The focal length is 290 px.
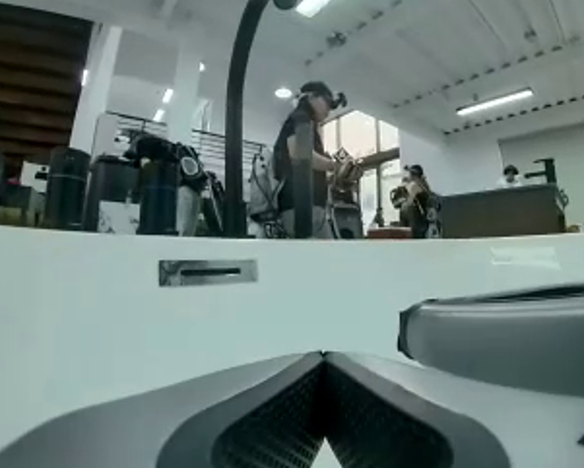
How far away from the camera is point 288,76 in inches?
75.65

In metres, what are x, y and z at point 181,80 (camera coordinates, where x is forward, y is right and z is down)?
(1.498, -0.646, -0.848)

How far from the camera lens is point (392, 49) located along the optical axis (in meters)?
1.663

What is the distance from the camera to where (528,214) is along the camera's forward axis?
1.535 ft

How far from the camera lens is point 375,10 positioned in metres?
1.321

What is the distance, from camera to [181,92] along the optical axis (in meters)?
1.505

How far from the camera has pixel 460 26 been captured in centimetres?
132.4

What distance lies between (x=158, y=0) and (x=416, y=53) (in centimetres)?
167.0

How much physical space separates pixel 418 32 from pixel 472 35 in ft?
1.205

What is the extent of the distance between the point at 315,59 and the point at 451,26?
0.948 m

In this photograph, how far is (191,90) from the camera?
1.535 m

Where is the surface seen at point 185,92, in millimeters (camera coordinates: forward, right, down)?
(1518, -621, -783)

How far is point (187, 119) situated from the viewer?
1533 mm

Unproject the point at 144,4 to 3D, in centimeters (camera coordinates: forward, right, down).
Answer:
(125.4, -84.4, -120.5)

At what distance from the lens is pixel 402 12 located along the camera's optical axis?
48.70 inches
